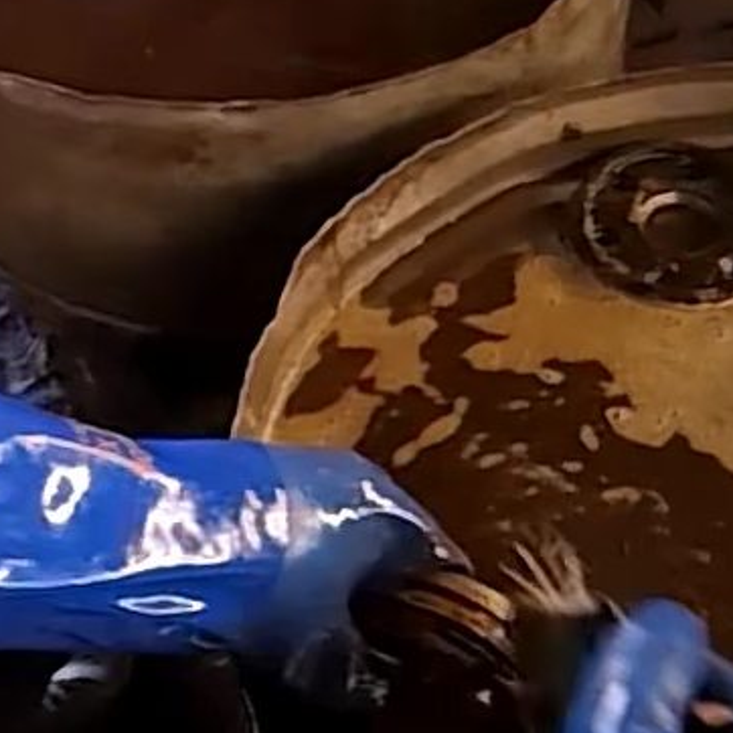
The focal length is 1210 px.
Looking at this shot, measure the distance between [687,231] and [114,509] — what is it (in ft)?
1.227

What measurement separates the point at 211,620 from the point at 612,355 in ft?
0.881

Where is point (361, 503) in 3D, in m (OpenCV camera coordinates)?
(-0.001, 0.052, 0.461)

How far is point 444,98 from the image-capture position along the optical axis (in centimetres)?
68.4

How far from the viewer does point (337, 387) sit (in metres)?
0.613

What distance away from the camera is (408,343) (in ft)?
2.051

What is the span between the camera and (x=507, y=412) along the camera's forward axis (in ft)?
1.949

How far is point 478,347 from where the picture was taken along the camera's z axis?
619mm

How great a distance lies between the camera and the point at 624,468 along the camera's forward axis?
56.8cm

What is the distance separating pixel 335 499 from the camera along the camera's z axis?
0.452 metres

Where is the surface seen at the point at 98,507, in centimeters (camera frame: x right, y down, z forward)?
(-8.6, 4.6, 40.3)

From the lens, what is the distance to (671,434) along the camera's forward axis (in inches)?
22.73

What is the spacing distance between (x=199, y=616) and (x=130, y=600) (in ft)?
0.095

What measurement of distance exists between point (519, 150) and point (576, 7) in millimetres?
106

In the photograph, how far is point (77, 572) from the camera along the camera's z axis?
395mm

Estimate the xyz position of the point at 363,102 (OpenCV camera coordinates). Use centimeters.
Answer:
(0.0, -14.3, 66.3)

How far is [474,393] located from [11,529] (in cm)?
27.3
